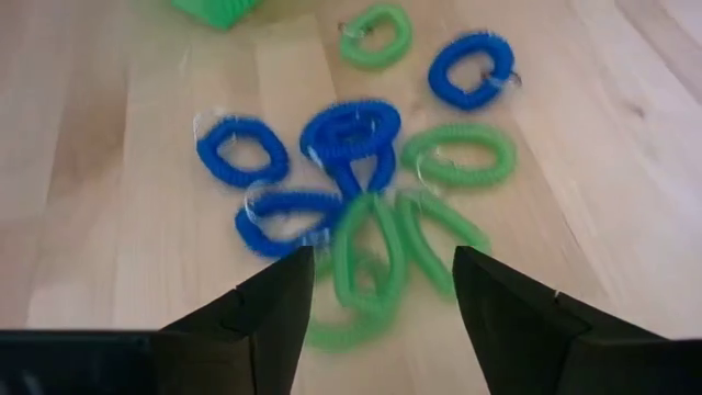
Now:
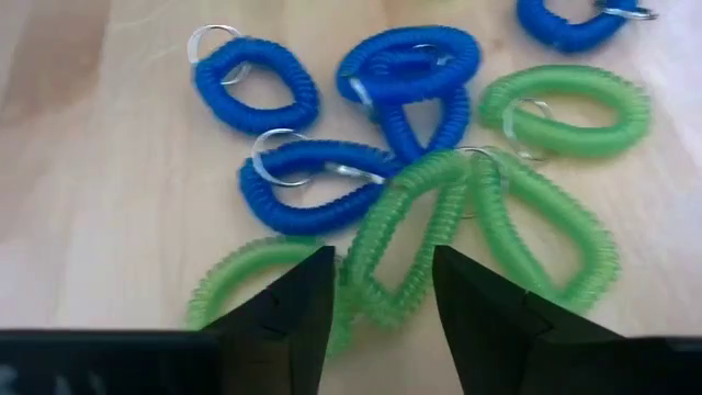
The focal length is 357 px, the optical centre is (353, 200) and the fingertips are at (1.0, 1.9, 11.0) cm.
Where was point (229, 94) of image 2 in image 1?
[223, 159]
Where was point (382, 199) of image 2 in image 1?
[334, 230]
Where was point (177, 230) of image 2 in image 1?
[192, 263]
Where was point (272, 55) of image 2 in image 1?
[253, 128]
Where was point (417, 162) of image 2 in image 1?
[357, 202]
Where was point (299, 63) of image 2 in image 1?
[273, 132]
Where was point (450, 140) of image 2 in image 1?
[382, 183]
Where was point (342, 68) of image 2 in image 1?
[303, 136]
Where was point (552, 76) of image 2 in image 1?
[450, 132]
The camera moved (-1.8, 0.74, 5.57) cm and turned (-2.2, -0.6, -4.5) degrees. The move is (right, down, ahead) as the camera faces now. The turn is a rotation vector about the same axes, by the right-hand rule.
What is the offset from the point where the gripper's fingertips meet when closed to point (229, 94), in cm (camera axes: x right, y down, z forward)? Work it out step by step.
Same point in image 1: (223, 159)
Lens distortion: small
Corrected for the turn = (223, 159) rotated by (2.2, 0.6, 4.5) degrees = (231, 135)
Parallax in y = 135 − 94 = 41 px
Pixels from centre = 135 − 200 = -65 px
Depth = (focal length × move down − pixels from centre × move ahead) / parallax = (357 × 0.74 − (-65) × 5.57) / 41 = (264.18 − (-362.05)) / 41 = 626.23 / 41 = 15.3 cm
Right of the camera = (x − centre x) × depth / focal length = (229 − 353) × 15.3 / 357 = -5.3 cm
Down from the camera = (y − centre y) × depth / focal length = (94 − 200) × 15.3 / 357 = -4.5 cm
From the fingertips = (right, down, depth) − fingertips = (-5.3, -4.5, 15.3) − (1.0, 1.9, 11.0) = (-6.3, -6.4, 4.3) cm
Would the fingertips close on that exact spot? no
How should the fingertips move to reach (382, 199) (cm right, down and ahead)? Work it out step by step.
Same point in image 1: (334, 230)
Lens distortion: small
Corrected for the turn = (334, 230) rotated by (2.2, 0.6, 4.5) degrees = (336, 215)
Parallax in x = 336 − 382 = -46 px
Pixels from centre = 336 − 353 = -17 px
Depth = (focal length × move right − pixels from centre × move ahead) / parallax = (357 × (-1.8) − (-17) × 5.57) / (-46) = (-642.6 − (-94.69)) / (-46) = -547.91 / (-46) = 11.9 cm
Right of the camera = (x − centre x) × depth / focal length = (382 − 353) × 11.9 / 357 = 1.0 cm
Down from the camera = (y − centre y) × depth / focal length = (199 − 200) × 11.9 / 357 = 0.0 cm
From the fingertips = (right, down, depth) − fingertips = (1.0, 0.0, 11.9) − (1.0, 1.9, 11.0) = (0.0, -1.9, 0.9) cm
Would the fingertips close on that exact spot? no
